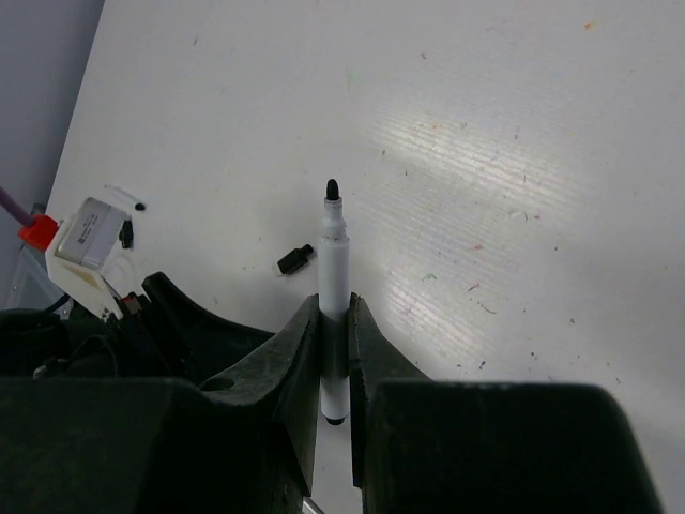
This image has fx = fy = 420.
Operator: I need to know which is nearer the camera, the point at (x=652, y=252) or the point at (x=317, y=378). Tell me briefly.
Robot: The point at (x=317, y=378) sits closer.
Operator: I need to know which is nearer the camera, the point at (x=582, y=239) or the point at (x=409, y=252). Tell me briefly.
Robot: The point at (x=582, y=239) sits closer.
Operator: In three-dimensional space, how far apart are the point at (x=317, y=378) and the point at (x=505, y=304)? Use centimetres. Tell me briefly.
Robot: It's about 18.8 cm.
